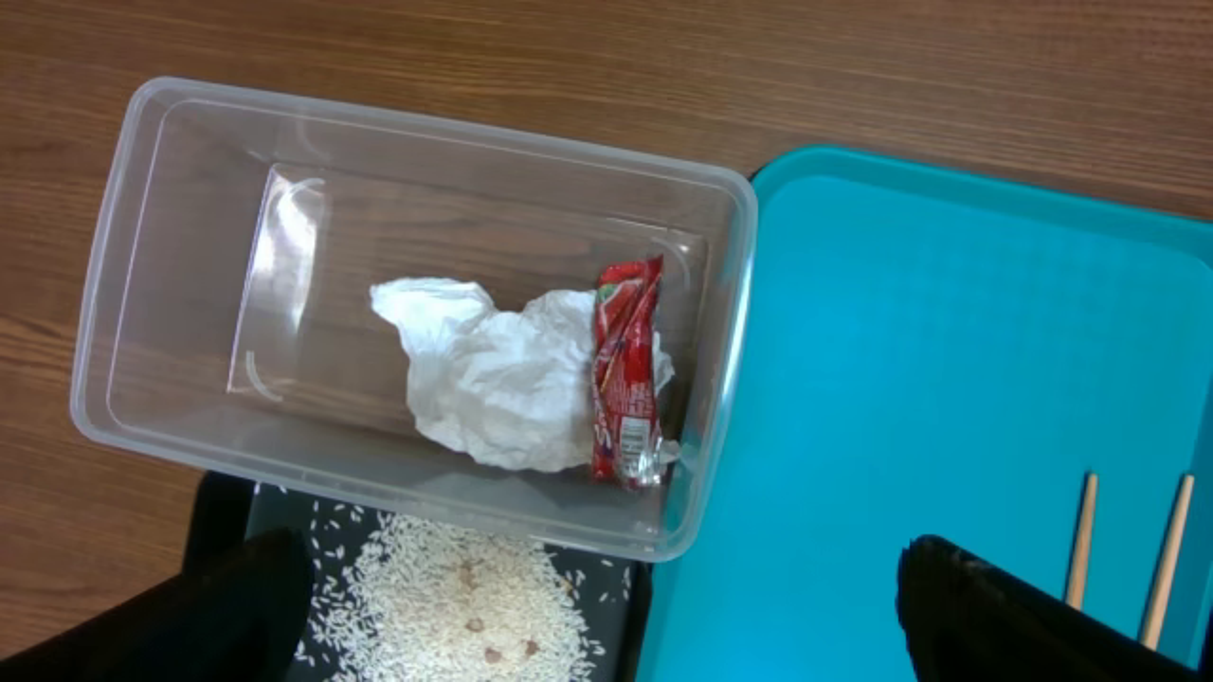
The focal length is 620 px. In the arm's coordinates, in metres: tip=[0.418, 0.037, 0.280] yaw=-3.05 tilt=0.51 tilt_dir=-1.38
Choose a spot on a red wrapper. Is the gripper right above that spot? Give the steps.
Red wrapper: pixel (630, 465)
Spot straight below the gripper: (630, 423)
Offset right in the image ≈ 0.001 m
Offset up in the image ≈ -0.022 m
Image right, in the arm's axes = (cos(yaw), sin(yaw)) = (cos(-3.05), sin(-3.05)) = (-0.996, -0.091)
Image up, in the arm's axes = (-sin(yaw), cos(yaw)) = (0.091, -0.996)
Move = offset right × image right + offset up × image up = 0.001 × (-0.996, -0.091) + (-0.022) × (0.091, -0.996) = (-0.003, 0.022) m
New position = tip + move = (0.418, 0.037) + (-0.003, 0.022) = (0.415, 0.059) m
Length of the move = √((-0.003)² + 0.022²) = 0.022 m
Lined up (within 0.02 m)? 0.022 ≥ 0.02, so no
